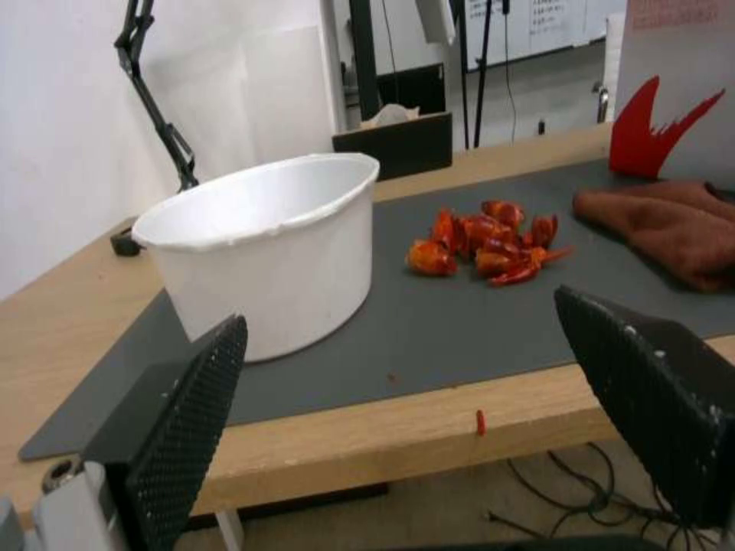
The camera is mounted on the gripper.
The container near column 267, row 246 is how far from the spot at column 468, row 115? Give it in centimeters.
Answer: The spot at column 468, row 115 and the container near column 267, row 246 sit about 238.2 cm from each other.
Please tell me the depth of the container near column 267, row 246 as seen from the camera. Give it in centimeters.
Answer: From where the picture was taken, the container near column 267, row 246 is about 27.0 cm away.
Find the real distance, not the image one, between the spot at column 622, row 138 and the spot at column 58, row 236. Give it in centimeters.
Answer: The vector from the spot at column 622, row 138 to the spot at column 58, row 236 has a length of 107.7 cm.
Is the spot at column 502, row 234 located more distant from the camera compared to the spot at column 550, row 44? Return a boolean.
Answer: false
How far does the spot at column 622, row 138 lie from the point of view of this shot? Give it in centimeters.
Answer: The range from the camera to the spot at column 622, row 138 is 51.4 cm.
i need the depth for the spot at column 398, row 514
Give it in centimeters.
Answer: From the viewpoint of this photo, the spot at column 398, row 514 is 106.9 cm away.
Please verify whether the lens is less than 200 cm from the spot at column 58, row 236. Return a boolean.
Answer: true
